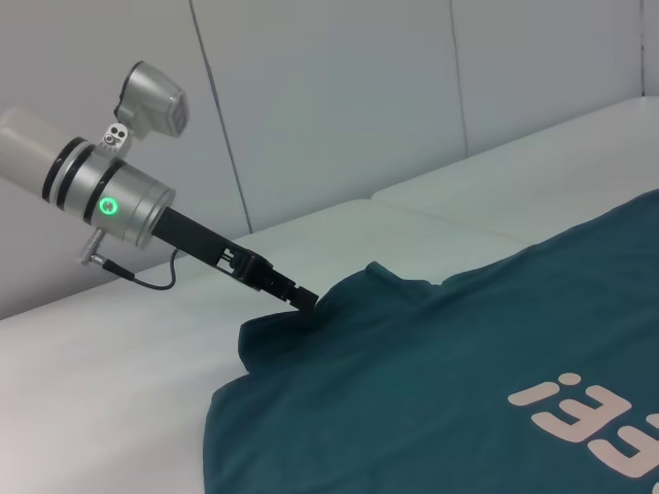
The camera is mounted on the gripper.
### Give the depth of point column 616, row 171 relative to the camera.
31.4 inches

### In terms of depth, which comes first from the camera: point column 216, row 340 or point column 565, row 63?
point column 216, row 340

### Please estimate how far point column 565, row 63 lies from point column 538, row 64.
2.4 inches

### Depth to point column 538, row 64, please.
41.4 inches

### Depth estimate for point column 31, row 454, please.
18.4 inches

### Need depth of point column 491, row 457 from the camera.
14.1 inches

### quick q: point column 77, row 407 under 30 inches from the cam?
yes

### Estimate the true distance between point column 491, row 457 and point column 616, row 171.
22.0 inches

